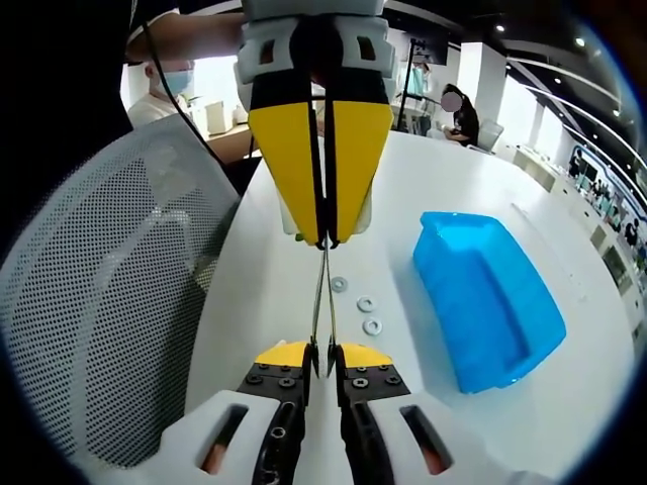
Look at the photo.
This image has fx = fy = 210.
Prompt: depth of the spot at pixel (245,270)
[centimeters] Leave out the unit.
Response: 19.5

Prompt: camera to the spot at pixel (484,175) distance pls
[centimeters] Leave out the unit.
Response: 46.3

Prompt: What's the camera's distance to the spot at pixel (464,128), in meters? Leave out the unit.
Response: 1.505

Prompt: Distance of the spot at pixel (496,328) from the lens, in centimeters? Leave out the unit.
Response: 14.7

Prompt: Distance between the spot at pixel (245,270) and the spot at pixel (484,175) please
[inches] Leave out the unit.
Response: 25.1

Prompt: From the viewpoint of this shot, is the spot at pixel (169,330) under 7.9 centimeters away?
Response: no

